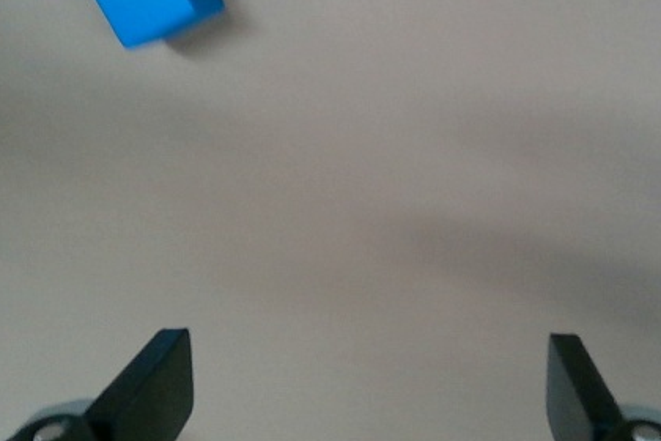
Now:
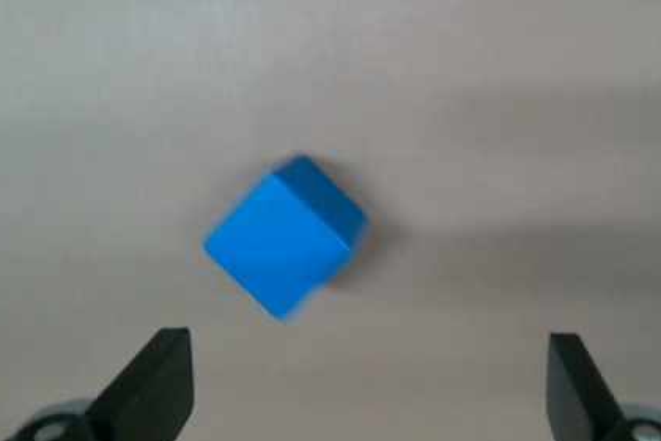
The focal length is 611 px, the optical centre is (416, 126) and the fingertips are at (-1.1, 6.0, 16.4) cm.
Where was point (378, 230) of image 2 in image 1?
[229, 16]
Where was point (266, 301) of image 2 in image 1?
[117, 29]
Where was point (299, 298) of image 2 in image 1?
[144, 35]
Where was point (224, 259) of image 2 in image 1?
out of view
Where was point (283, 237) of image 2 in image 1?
out of view
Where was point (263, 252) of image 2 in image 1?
out of view
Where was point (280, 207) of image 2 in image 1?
out of view
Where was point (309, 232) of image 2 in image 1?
out of view
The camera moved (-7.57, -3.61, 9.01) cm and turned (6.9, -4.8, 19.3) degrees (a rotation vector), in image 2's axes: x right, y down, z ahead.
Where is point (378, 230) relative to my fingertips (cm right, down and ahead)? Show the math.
In image 1: (229, 16)
Lens distortion: small
With the camera's turn undone = (229, 16) rotated by (-6.9, 4.8, -19.3) degrees = (271, 148)
Disparity in x = 271 − 378 = -107 px
Pixels from centre = 271 − 416 = -145 px
Depth = (focal length × move right − pixels from centre × move ahead) ÷ disparity = (611 × (-7.57) − (-145) × 9.01) ÷ (-107) = (-4625.27 − (-1306.45)) ÷ (-107) = -3318.82 ÷ (-107) = 31.0 cm
Right of the camera = (x − centre x) × depth ÷ focal length = (378 − 416) × 31.0 ÷ 611 = -1.9 cm
Down from the camera = (y − centre y) × depth ÷ focal length = (230 − 126) × 31.0 ÷ 611 = 5.3 cm
Offset = (right, down, depth) − fingertips = (-1.9, 5.3, 31.0) − (-1.1, 6.0, 16.4) = (-0.8, -0.7, 14.6) cm
Between the fingers? no
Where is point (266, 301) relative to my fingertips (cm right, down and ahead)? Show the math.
In image 1: (117, 29)
Lens distortion: small
With the camera's turn undone = (117, 29) rotated by (-6.9, 4.8, -19.3) degrees = (175, 196)
Disparity in y = 196 − 301 = -105 px
Pixels from centre = 196 − 126 = 70 px
Depth = (focal length × move down − pixels from centre × move ahead) ÷ disparity = (611 × (-3.61) − 70 × 9.01) ÷ (-105) = (-2205.71 − 630.7) ÷ (-105) = -2836.41 ÷ (-105) = 27.0 cm
Right of the camera = (x − centre x) × depth ÷ focal length = (266 − 416) × 27.0 ÷ 611 = -6.6 cm
Down from the camera = (y − centre y) × depth ÷ focal length = (301 − 126) × 27.0 ÷ 611 = 7.7 cm
Offset = (right, down, depth) − fingertips = (-6.6, 7.7, 27.0) − (-1.1, 6.0, 16.4) = (-5.5, 1.7, 10.6) cm
Between the fingers? no
